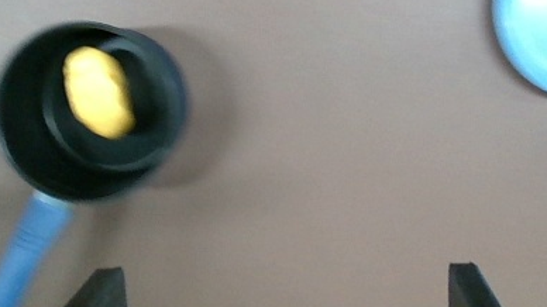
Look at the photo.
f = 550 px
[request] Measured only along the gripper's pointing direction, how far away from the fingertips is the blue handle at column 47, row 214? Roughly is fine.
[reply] 34 cm
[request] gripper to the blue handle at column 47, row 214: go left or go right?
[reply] left
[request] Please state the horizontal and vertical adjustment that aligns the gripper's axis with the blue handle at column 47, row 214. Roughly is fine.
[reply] left 25 cm and down 11 cm
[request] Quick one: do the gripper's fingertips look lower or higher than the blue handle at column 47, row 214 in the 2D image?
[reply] lower
